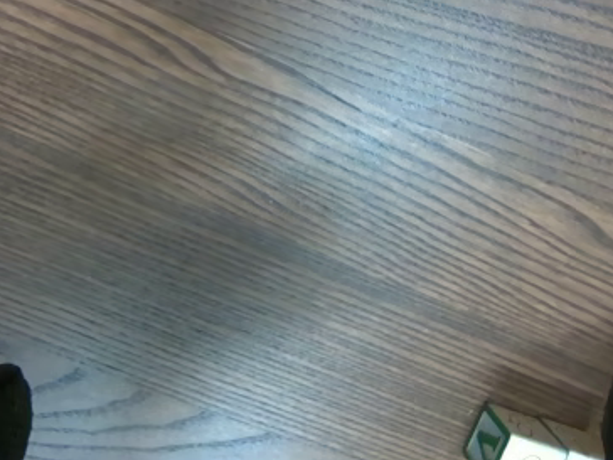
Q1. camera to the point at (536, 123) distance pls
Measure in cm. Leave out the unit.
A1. 25.2

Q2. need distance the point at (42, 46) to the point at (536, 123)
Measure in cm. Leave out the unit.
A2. 22.1

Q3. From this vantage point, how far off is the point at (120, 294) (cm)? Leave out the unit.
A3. 24.9

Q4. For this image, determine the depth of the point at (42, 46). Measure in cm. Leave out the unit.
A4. 22.5

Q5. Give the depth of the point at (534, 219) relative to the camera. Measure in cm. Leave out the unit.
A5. 26.2

